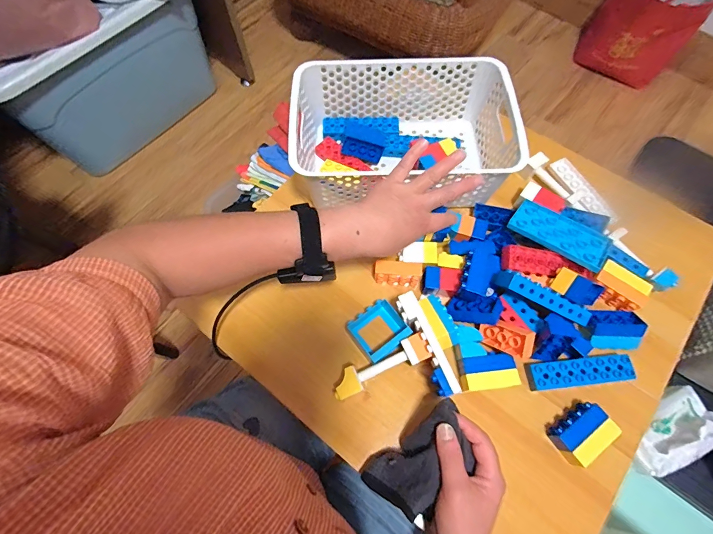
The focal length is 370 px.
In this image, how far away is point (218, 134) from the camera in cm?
125.5

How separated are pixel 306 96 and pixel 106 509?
0.544m

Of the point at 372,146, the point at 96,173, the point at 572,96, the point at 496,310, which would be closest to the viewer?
the point at 496,310

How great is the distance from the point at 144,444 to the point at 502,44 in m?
1.747

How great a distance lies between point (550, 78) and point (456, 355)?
1.397 metres

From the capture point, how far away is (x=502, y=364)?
0.451m

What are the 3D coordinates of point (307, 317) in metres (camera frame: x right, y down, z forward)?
(-0.069, 0.071, 0.520)

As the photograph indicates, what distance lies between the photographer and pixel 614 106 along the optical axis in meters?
1.381

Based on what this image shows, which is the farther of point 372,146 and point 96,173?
point 96,173

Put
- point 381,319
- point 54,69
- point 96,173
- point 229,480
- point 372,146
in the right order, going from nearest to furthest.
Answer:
point 229,480 < point 381,319 < point 372,146 < point 54,69 < point 96,173

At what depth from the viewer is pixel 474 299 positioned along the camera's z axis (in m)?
0.482

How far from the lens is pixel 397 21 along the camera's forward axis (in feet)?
3.624

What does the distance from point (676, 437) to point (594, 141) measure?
110.8 centimetres

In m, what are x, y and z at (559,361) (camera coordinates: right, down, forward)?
(0.259, 0.121, 0.467)

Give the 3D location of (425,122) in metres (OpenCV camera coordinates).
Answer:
(0.120, -0.252, 0.636)

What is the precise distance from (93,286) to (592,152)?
1497mm

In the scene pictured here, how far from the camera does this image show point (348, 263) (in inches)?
21.01

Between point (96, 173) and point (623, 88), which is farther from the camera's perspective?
point (623, 88)

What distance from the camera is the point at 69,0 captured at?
85.9 centimetres

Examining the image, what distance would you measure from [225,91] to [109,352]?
1.338m

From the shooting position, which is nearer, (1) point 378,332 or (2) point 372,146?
(1) point 378,332

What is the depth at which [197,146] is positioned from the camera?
1244mm

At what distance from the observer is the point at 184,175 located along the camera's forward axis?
1.226 m
